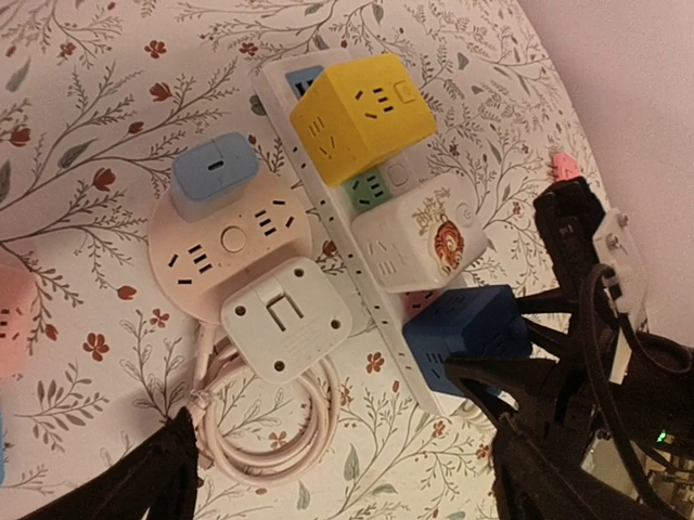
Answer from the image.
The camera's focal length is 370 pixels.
[request] Turn this picture upside down. Is the white tiger cube seen at (425, 235) then on the right or left of the white plug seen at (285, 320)?
[reply] Left.
[request] If you crop this photo from the bottom edge upward, is the white tiger cube seen at (425, 235) the last of the two to be cut away, compared with the white plug?
[reply] Yes.
[request] From the camera's viewpoint, should the white plug be moved right or left to close the sideways gap to the white tiger cube seen at (425, 235)?
[reply] Right.
